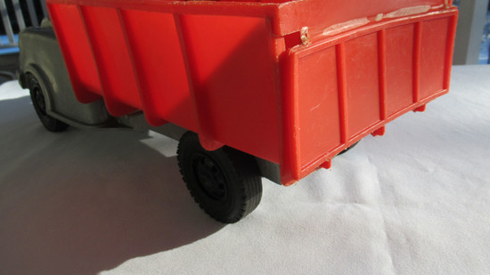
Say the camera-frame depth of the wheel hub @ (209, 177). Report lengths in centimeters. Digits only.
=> 35
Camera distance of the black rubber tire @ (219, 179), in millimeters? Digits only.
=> 341
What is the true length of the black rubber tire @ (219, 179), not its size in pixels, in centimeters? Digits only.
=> 6
